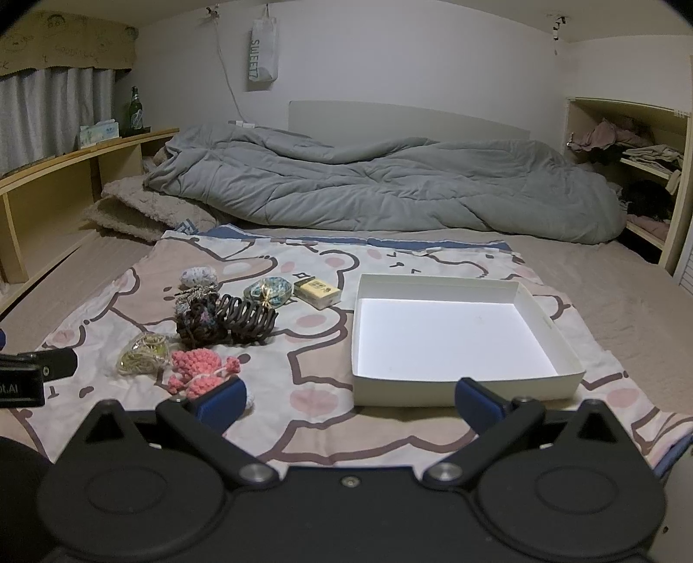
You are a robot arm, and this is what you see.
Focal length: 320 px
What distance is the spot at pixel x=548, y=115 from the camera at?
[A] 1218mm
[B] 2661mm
A
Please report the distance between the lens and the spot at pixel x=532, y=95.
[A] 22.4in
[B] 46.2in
B
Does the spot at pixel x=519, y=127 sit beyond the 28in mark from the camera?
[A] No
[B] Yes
B
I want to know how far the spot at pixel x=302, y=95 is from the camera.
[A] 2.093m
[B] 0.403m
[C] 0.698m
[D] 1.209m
D
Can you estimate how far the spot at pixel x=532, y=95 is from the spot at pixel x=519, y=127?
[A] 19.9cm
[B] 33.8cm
A
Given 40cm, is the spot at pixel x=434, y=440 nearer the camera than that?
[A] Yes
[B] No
A
